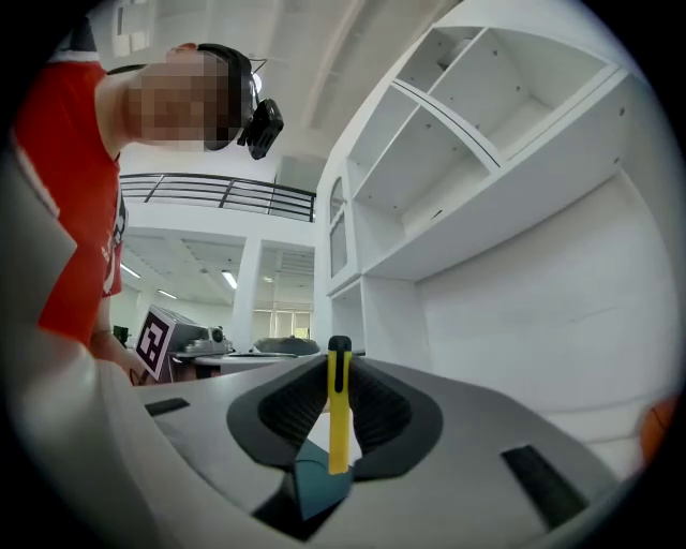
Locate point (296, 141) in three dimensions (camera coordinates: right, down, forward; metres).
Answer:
(-1.153, -3.123, 3.101)

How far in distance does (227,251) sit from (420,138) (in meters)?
3.05

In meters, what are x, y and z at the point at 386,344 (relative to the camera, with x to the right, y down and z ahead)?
(0.114, 0.199, 0.422)

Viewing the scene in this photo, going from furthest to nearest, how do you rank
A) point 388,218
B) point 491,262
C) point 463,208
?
point 388,218 → point 491,262 → point 463,208

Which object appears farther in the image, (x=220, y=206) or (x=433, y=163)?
(x=220, y=206)

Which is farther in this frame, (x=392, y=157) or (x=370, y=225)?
(x=370, y=225)

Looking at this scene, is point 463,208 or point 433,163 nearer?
point 463,208

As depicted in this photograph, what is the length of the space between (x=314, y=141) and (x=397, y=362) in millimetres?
4571

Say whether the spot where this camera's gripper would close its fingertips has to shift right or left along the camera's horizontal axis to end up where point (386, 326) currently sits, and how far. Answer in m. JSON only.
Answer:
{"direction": "right", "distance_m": 0.125}

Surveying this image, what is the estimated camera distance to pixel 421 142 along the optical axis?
36.2cm

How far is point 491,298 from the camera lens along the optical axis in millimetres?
320

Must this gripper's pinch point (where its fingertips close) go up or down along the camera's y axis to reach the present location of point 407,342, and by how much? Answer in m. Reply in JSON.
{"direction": "down", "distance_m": 0.156}

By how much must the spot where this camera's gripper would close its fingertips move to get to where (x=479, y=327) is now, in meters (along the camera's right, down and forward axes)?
(0.355, 0.088, 0.231)

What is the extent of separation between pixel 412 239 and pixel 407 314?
0.28m

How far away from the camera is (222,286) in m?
3.86

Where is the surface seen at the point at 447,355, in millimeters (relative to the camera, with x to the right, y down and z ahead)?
(307, 247, 409)

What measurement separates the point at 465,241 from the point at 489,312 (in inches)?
7.63

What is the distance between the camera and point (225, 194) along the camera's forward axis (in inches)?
79.98

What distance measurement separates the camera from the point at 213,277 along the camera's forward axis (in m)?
3.27

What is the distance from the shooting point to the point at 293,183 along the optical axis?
3.61 m

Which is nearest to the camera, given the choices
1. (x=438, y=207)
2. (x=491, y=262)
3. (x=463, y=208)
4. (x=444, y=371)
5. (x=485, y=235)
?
(x=463, y=208)

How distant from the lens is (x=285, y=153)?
3.05 meters

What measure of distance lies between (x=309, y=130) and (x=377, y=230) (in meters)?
4.37

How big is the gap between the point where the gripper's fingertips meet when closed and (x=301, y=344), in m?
1.12

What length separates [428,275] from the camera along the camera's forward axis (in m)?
0.49

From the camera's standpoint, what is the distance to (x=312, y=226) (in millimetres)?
2263

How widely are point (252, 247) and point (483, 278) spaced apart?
7.066 feet
